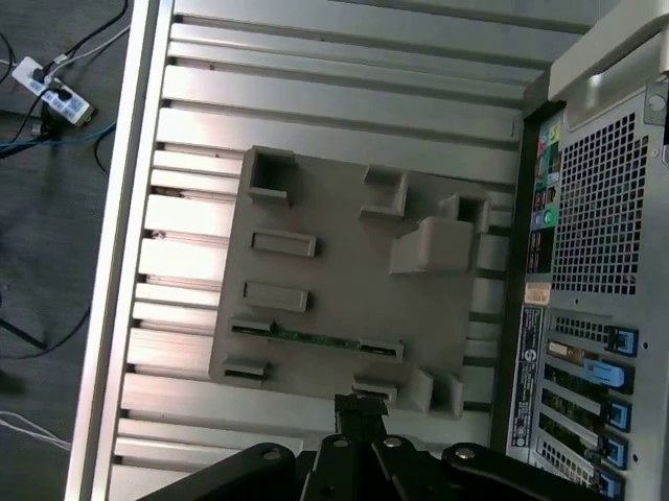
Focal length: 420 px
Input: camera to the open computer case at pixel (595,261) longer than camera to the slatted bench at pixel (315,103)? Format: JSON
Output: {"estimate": false}
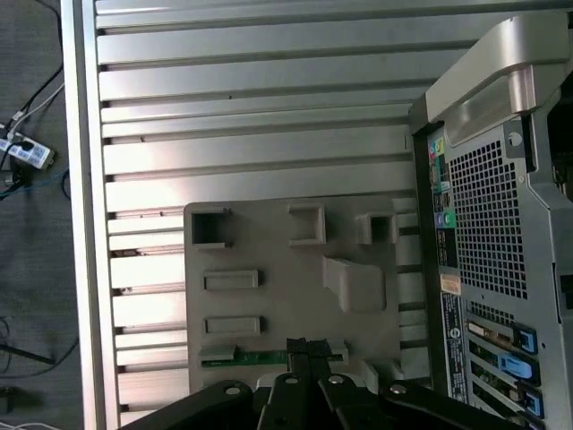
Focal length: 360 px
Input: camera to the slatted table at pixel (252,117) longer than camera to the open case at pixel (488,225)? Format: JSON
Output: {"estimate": true}
